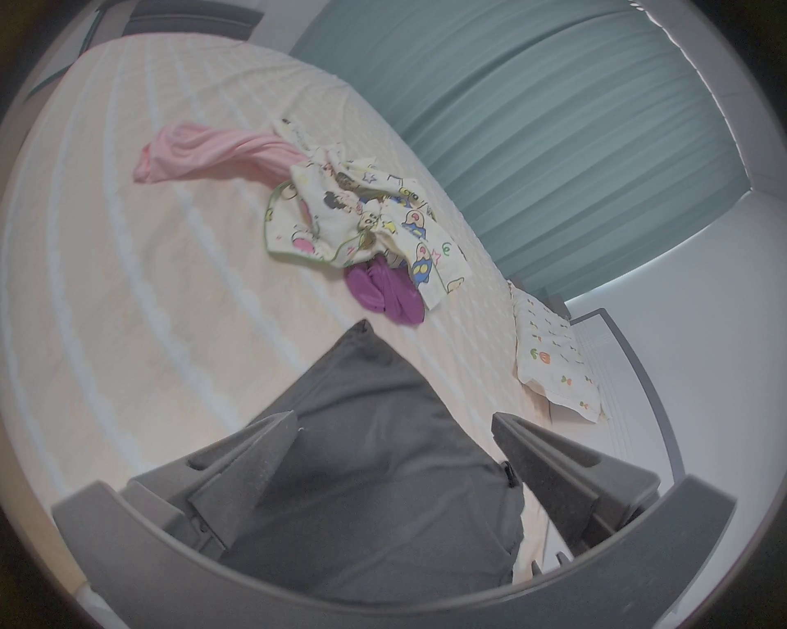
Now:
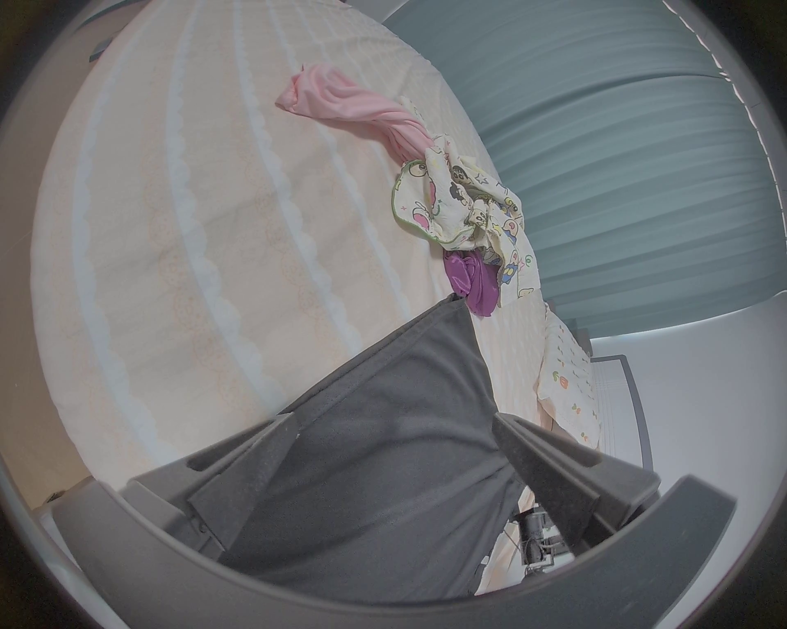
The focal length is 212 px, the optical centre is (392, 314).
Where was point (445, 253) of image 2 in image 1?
[344, 271]
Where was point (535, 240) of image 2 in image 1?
[484, 222]
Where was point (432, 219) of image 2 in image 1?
[317, 239]
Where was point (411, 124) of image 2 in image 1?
[273, 147]
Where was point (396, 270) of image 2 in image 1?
[273, 312]
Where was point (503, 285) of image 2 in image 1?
[421, 286]
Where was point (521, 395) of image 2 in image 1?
[497, 389]
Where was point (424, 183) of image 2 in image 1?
[297, 203]
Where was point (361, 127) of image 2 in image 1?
[225, 168]
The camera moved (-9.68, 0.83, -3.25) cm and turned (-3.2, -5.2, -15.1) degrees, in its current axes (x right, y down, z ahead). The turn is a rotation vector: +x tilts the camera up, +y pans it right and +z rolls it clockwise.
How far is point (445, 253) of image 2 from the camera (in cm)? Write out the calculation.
Same point in image 1: (344, 271)
Lens distortion: small
Without the rotation = (344, 271) rotated by (3.2, 5.2, 15.1) degrees = (377, 251)
Parallax in x = 377 - 445 = -68 px
Pixels from centre = 377 - 392 = -15 px
Depth = (focal length · move right - pixels from centre · move ahead) / parallax = (212 · (-9.68) - (-15) · (-3.25)) / (-68) = (-2052.16 - 48.75) / (-68) = -2100.91 / (-68) = 30.9 cm
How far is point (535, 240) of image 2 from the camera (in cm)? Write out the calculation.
Same point in image 1: (484, 222)
Lens distortion: too large to triangulate
Depth by eye ≈ 123.7 cm
